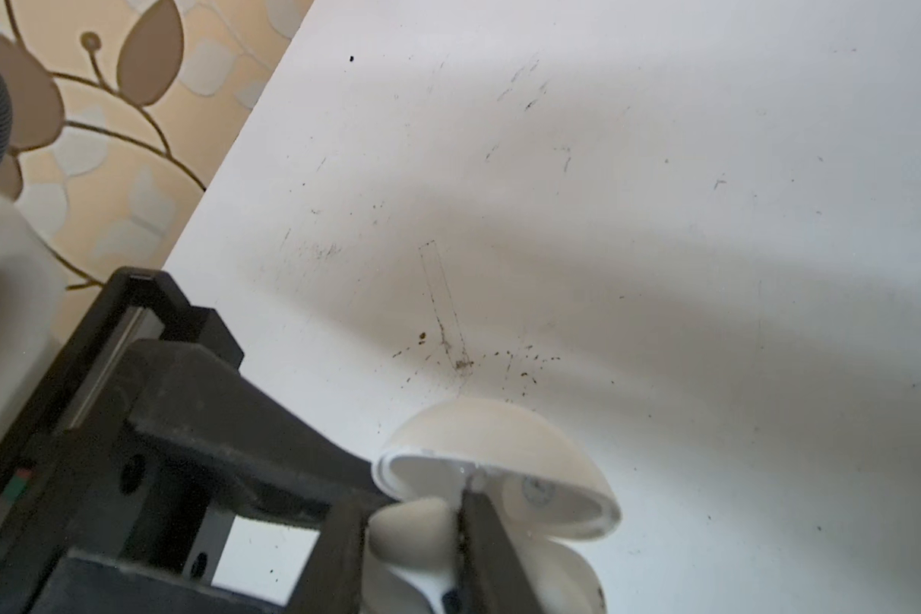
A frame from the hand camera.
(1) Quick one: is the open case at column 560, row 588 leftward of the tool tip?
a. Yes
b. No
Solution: b
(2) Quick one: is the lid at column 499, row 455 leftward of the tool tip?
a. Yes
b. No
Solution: b
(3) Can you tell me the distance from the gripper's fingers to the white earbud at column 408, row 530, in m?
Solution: 0.002 m
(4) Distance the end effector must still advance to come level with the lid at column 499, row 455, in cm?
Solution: 0.9 cm
